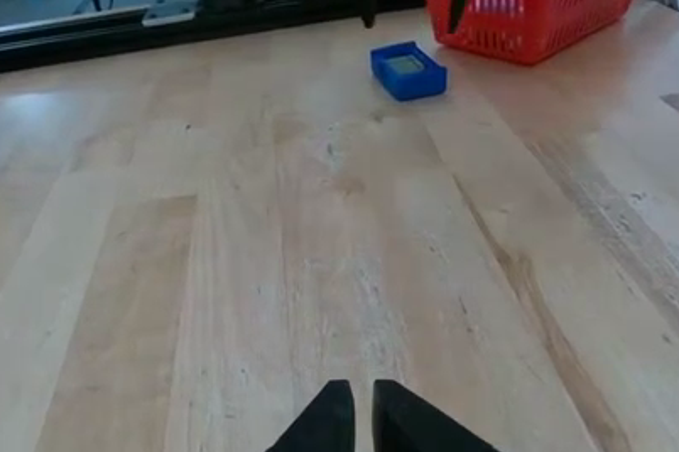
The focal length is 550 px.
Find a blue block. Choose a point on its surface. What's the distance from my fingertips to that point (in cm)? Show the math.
Where the fingertips would meet: at (357, 398), depth ≈ 11.0 cm
Blue block: at (409, 75), depth ≈ 35.9 cm
Ahead = object depth - fingertip depth = 35.9 - 11.0 = 24.9 cm
Right of the fingertips ≈ 5.7 cm
Down from the fingertips ≈ -16.9 cm
Distance = √(ahead² + right² + down²) = √(24.9² + 5.7² + (-16.9)²) = 30.6 cm
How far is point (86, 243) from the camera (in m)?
0.288
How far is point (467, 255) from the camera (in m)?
0.243
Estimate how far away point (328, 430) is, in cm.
8.0
